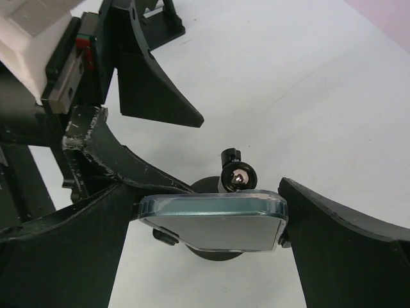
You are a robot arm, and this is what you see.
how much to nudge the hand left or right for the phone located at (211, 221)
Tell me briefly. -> 0.3 centimeters to the right, approximately.
